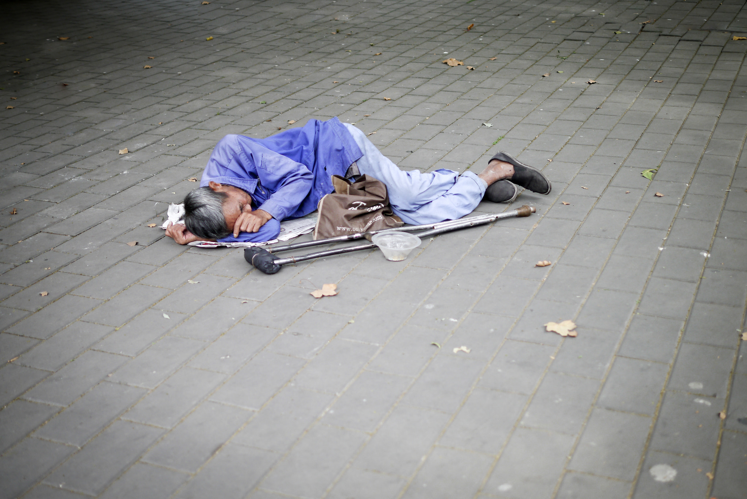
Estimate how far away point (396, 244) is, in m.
4.191
